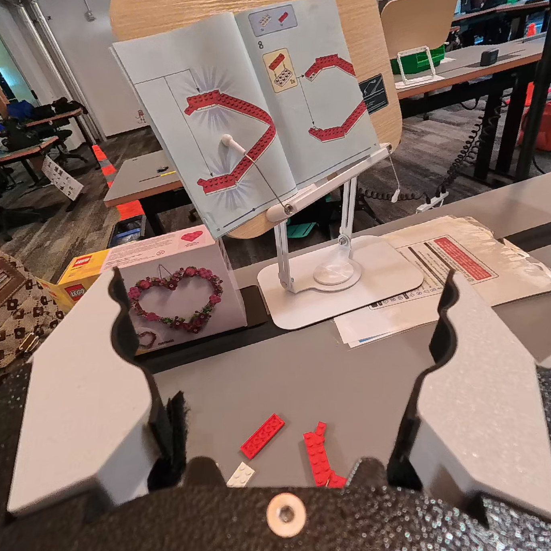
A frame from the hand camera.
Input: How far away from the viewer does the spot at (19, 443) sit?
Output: ~0.063 meters
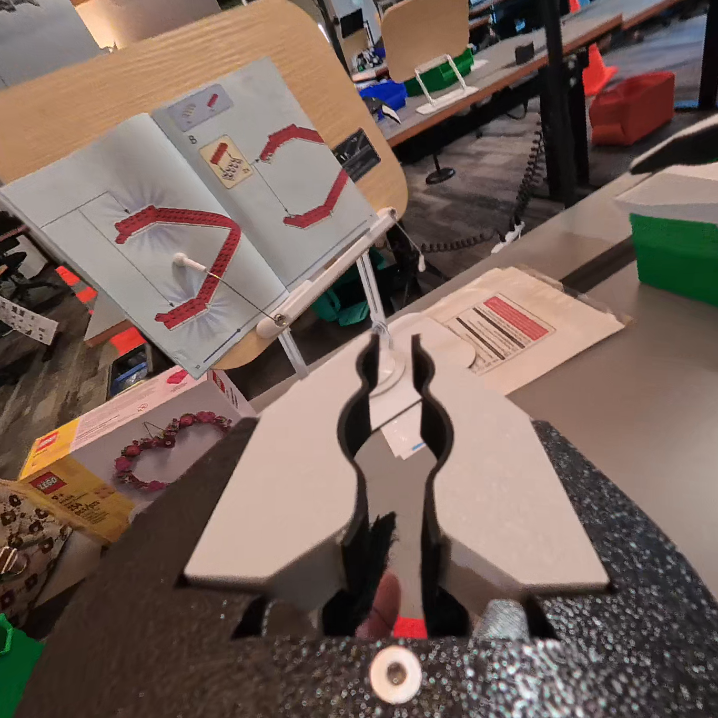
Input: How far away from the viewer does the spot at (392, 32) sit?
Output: ~1.574 meters
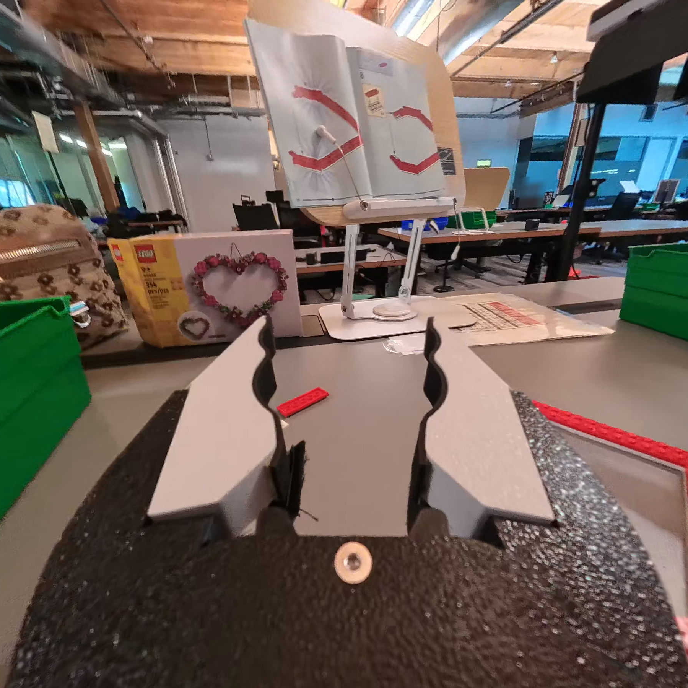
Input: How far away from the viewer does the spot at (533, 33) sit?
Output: ~4.503 meters
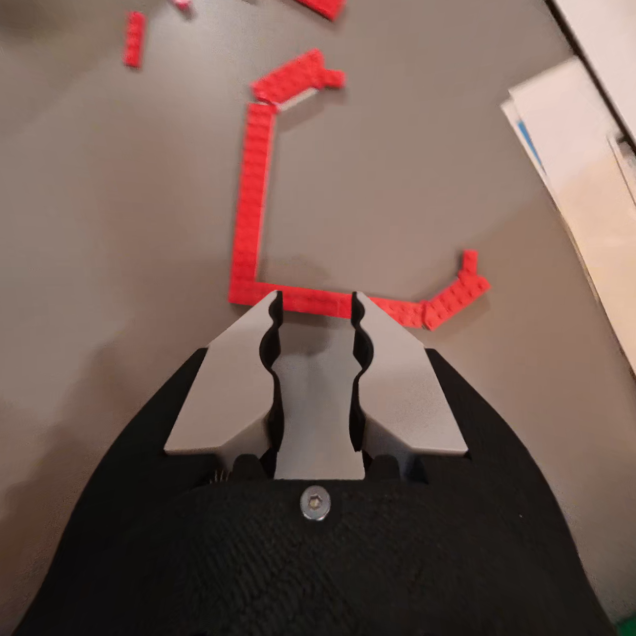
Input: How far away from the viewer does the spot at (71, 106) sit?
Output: ~0.177 meters
